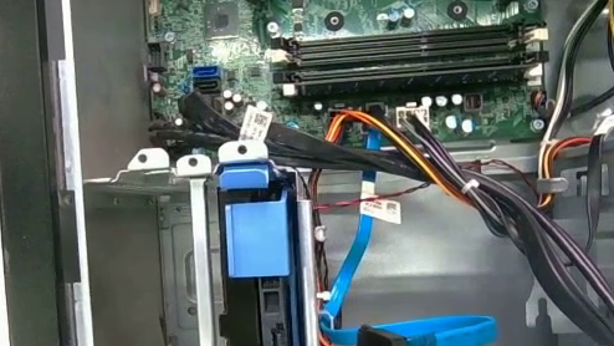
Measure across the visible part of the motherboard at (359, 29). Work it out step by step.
Actual size ~ 24.2 cm
Opposite edges: (148, 29), (545, 29)
Size in the image = 545 - 148 = 397 px
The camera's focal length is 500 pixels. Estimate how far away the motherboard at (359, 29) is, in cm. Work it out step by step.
Distance = focal length * actual size / size in the image = 500 * 24.2 / 397 = 30.5 cm
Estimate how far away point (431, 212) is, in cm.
32.7
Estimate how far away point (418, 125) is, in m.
0.271
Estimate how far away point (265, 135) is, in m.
0.247
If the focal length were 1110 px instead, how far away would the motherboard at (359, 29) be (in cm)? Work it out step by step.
Distance = focal length * actual size / size in the image = 1110 * 24.2 / 397 = 67.7 cm
